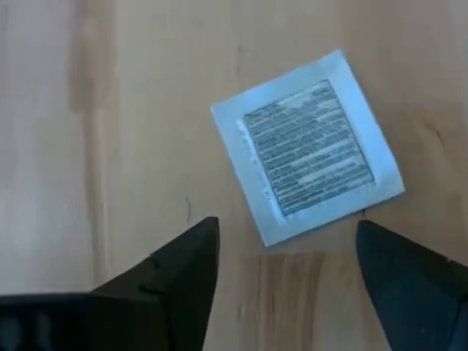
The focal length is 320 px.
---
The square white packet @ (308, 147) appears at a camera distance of 11.3 cm.
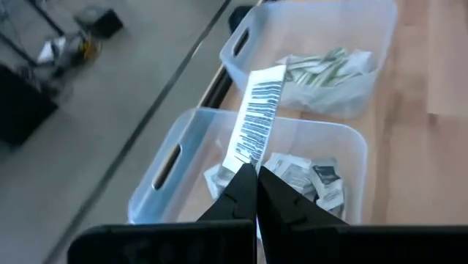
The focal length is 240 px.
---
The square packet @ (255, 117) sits 12.0 cm from the camera.
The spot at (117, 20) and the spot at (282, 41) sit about 277.3 cm from each other.
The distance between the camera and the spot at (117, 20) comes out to 257.6 cm.
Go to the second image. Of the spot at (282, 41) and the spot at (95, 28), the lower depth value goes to the spot at (282, 41).
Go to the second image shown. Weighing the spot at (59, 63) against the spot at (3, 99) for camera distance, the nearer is the spot at (3, 99).
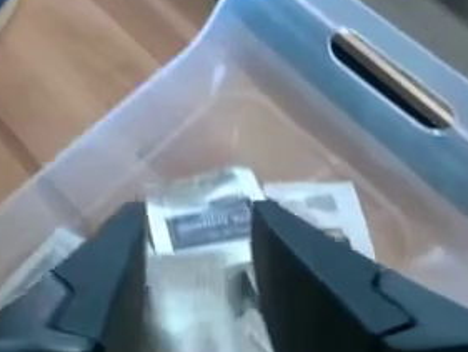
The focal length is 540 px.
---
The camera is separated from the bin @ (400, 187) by 26.9 cm.
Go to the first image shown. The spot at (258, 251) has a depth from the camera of 11.5 cm.
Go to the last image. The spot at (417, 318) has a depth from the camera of 6.8 cm.
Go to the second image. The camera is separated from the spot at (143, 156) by 148.8 cm.
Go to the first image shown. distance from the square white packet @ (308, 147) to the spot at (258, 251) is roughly 4.2 cm
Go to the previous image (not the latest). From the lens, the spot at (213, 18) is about 224.5 cm away.
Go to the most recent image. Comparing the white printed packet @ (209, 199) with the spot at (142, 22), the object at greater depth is the spot at (142, 22).
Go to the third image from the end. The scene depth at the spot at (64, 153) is 13.9 cm.
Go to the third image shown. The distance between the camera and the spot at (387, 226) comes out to 26.2 cm.
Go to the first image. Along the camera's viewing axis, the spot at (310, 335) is 10.7 cm out.
